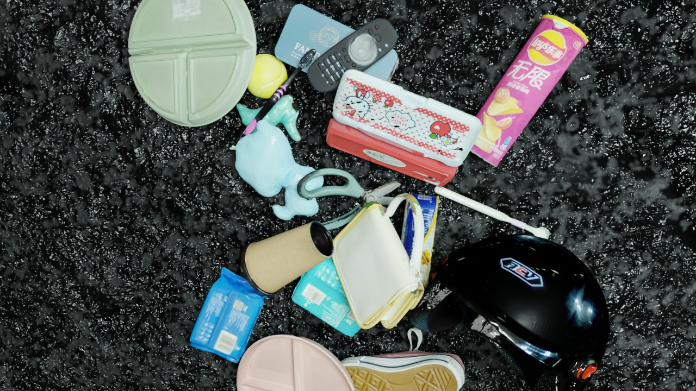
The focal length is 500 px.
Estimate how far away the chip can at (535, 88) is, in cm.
71.5
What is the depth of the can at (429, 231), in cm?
77.2
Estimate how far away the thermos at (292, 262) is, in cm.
77.8
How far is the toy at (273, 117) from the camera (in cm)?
78.2
